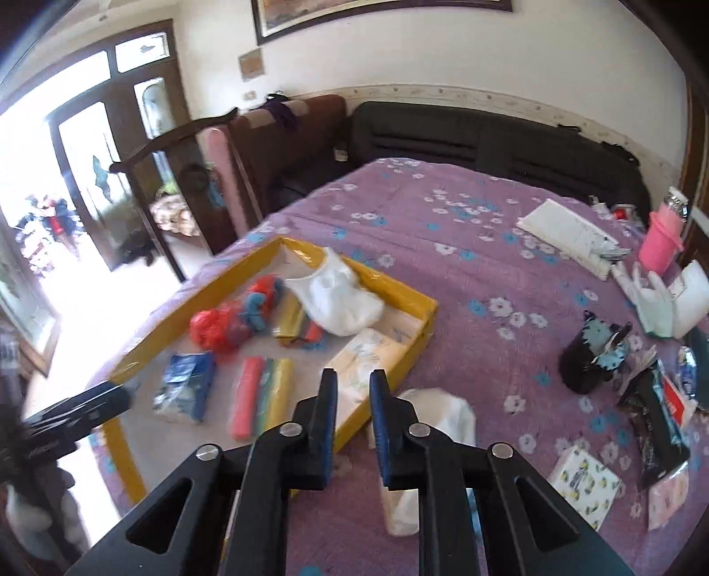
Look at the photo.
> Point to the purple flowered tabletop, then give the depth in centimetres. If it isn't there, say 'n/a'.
443,213, 44.1 cm
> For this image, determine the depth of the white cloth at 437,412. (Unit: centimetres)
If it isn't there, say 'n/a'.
The depth of the white cloth at 437,412 is 16.9 cm.
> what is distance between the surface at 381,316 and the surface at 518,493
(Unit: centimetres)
Going straight from the surface at 381,316 to the surface at 518,493 covers 23.7 cm.
